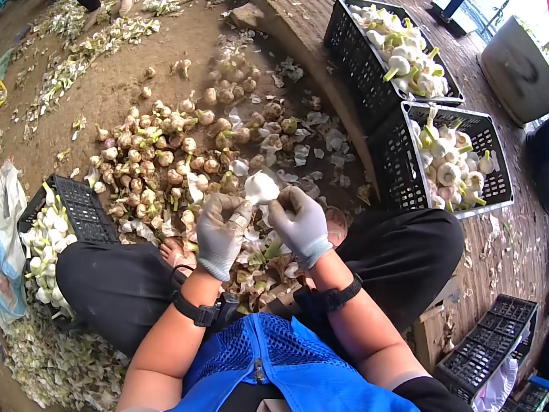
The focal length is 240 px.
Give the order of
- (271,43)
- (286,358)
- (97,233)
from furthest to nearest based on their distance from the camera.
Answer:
(271,43) → (97,233) → (286,358)

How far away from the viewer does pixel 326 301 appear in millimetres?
353

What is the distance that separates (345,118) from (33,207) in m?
1.111

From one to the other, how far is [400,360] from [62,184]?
36.55 inches

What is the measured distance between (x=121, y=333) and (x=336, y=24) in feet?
3.349

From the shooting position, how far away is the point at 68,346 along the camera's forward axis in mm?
483

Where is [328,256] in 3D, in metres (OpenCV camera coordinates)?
(0.086, 0.079, 0.372)

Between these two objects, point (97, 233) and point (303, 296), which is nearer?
point (303, 296)

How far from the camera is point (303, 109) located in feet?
2.728

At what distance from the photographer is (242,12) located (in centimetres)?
82.2

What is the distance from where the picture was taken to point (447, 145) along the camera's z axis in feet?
1.699

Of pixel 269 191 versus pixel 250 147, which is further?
pixel 250 147

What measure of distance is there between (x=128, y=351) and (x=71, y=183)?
0.603m

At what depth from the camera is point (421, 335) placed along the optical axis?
2.149ft

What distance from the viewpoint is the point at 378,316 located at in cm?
33.0

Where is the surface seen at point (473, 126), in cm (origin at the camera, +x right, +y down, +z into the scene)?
(70.1, -27.6, 60.5)

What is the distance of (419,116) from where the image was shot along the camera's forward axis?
21.43 inches

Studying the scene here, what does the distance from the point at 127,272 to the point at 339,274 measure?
347 mm

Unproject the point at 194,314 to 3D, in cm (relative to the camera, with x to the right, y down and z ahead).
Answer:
(-11.5, 16.0, 31.9)

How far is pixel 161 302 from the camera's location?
1.193ft

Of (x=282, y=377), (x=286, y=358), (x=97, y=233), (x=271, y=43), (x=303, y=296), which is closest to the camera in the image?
(x=282, y=377)

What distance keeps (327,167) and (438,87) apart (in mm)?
449
